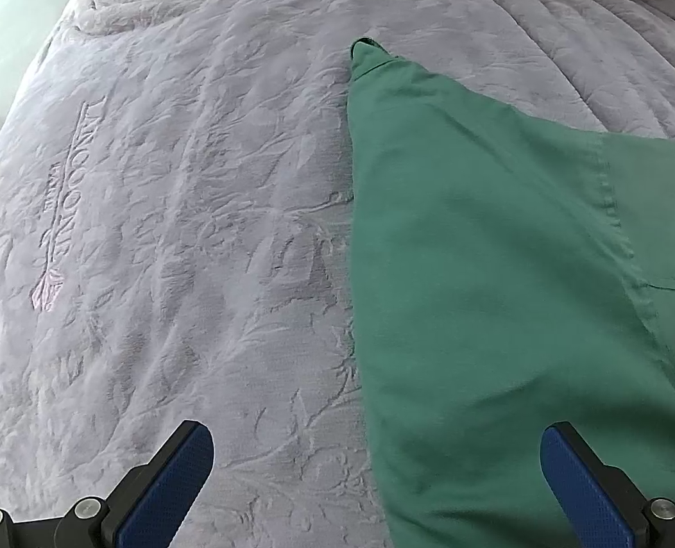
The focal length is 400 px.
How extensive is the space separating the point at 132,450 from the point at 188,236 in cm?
16.6

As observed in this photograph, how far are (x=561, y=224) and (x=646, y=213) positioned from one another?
0.064m

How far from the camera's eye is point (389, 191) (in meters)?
0.246

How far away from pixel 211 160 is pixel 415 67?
178 mm

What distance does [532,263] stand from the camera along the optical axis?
0.675 feet

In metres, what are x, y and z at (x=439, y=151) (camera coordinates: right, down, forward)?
(0.064, -0.080, 0.240)

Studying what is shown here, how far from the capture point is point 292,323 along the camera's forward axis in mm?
249

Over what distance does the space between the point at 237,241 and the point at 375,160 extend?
4.42 inches

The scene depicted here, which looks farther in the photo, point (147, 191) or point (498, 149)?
point (147, 191)

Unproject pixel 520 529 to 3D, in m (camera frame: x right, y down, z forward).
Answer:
(0.085, 0.121, 0.143)

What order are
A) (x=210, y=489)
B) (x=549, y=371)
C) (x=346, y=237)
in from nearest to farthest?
(x=549, y=371) → (x=210, y=489) → (x=346, y=237)

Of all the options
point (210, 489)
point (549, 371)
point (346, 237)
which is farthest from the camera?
point (346, 237)

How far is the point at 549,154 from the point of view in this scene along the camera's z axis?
226 mm

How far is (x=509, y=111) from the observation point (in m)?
0.243

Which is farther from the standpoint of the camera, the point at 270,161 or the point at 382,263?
the point at 270,161

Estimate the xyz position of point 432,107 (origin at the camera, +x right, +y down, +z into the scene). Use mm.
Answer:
(63, -116, 250)

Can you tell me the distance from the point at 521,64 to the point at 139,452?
0.469 metres

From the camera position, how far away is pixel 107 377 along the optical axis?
0.857 ft

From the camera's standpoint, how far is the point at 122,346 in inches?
10.58

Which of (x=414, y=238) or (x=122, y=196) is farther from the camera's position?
(x=122, y=196)

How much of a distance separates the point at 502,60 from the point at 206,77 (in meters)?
0.293

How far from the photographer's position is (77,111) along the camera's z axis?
379 millimetres

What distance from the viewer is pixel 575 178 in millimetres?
218
